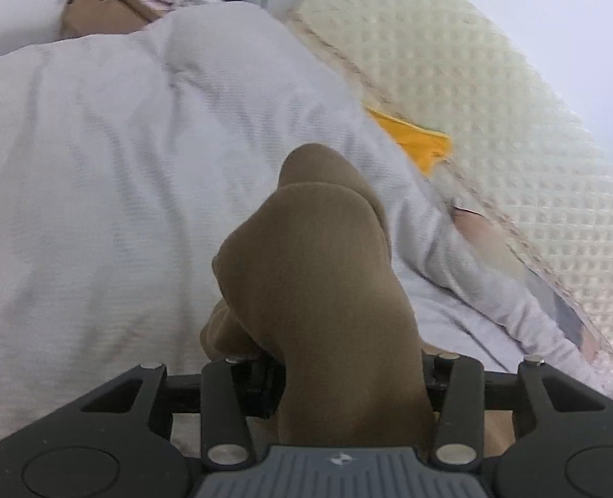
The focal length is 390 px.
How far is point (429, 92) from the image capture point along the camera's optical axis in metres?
0.944

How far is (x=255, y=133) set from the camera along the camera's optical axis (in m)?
0.668

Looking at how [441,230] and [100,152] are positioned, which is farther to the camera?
[441,230]

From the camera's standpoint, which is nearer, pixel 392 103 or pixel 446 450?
pixel 446 450

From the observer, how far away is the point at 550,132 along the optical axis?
88.1 centimetres

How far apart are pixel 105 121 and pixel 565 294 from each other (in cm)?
123.7

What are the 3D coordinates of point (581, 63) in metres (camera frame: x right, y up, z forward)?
(0.782, 0.550, 0.826)

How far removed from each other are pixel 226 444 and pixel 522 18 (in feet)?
3.969

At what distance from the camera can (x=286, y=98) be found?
701mm

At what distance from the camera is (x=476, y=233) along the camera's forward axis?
905mm

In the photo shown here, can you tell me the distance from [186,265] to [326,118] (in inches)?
17.66

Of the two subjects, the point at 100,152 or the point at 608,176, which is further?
the point at 608,176

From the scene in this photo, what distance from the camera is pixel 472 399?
0.077 metres

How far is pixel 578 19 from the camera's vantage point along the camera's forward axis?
0.773 meters

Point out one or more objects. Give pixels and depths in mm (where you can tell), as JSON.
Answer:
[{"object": "yellow cloth", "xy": [416, 142], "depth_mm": 906}, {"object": "pale grey bedcover", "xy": [101, 173], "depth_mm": 400}, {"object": "cardboard box", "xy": [96, 12], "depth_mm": 797}, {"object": "brown ribbed garment", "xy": [323, 255]}]

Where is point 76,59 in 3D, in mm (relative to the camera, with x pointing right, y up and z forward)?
(-365, 291, 475)

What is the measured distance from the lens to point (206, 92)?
2.132ft

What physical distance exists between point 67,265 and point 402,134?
80.3cm
